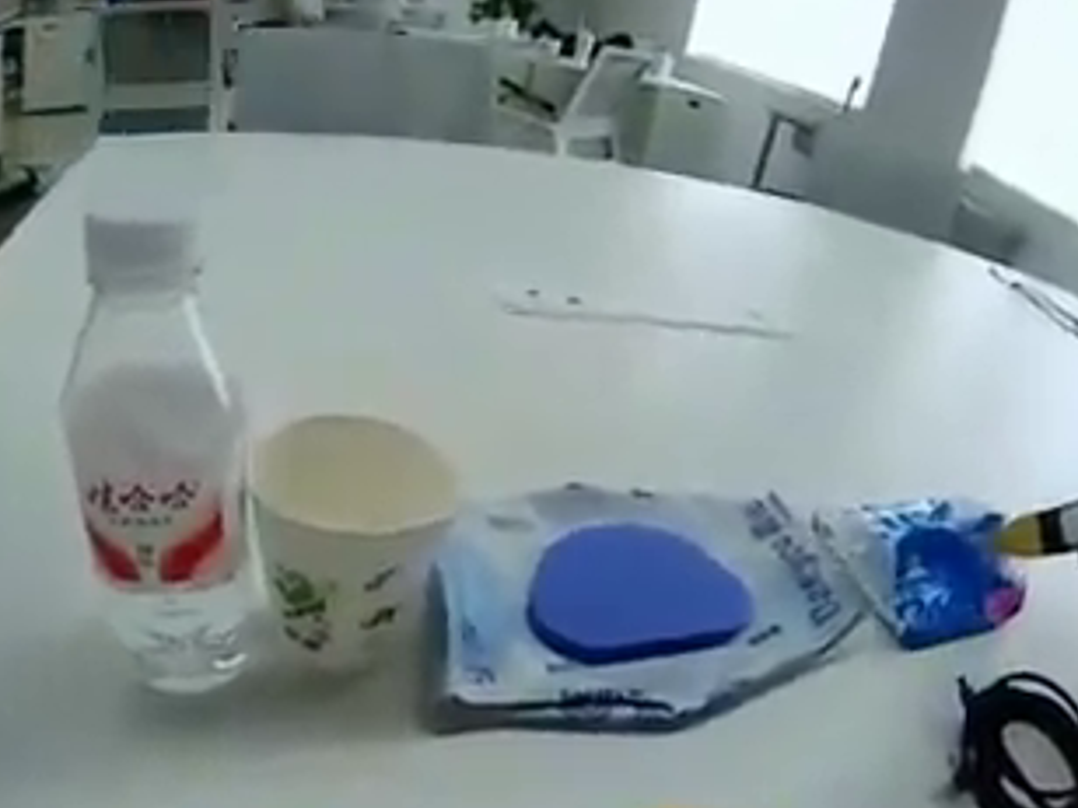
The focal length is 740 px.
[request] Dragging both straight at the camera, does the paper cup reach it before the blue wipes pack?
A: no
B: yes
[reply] B: yes
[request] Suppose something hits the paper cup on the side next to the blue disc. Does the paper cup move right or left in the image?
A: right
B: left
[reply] B: left
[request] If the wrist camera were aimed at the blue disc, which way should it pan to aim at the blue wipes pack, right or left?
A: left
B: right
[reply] B: right
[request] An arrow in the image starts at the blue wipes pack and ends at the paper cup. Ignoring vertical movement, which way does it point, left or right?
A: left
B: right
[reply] A: left
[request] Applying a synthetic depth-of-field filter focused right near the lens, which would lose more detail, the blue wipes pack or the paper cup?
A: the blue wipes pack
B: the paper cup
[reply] A: the blue wipes pack
